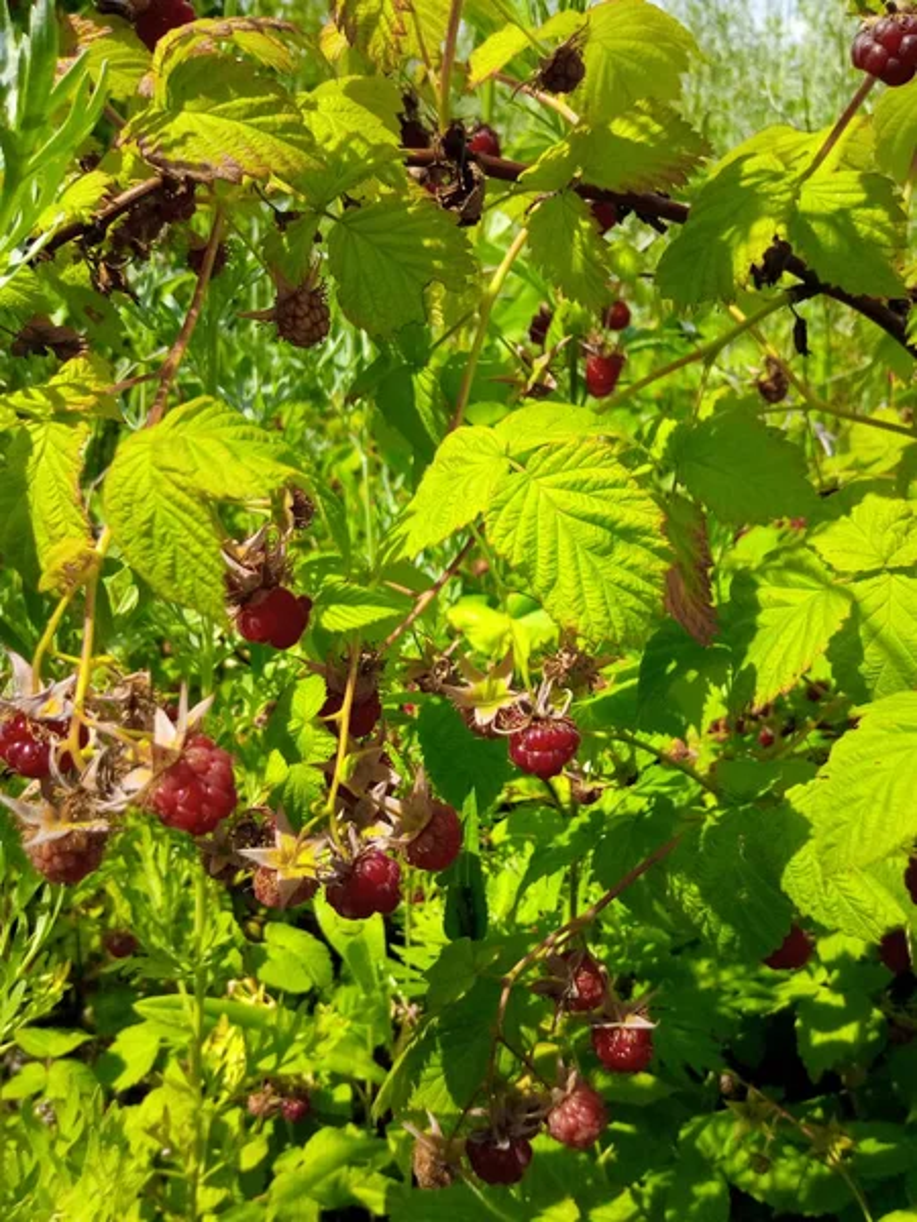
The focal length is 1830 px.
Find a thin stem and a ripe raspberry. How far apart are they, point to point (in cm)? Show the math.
Thin stem: at (186, 324), depth: about 39.2 cm
Ripe raspberry: at (196, 789), depth: about 35.8 cm
Offset across the image: about 9.6 cm
Depth offset = 39.2 - 35.8 = 3.4 cm
Straight-line distance = sqrt(offset across the image^2 + depth offset^2) = sqrt(9.6^2 + 3.4^2) = 10.2 cm
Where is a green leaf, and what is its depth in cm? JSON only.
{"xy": [583, 538], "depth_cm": 39.2}
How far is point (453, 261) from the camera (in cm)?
42.0
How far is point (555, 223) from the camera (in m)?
0.44
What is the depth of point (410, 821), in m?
0.40
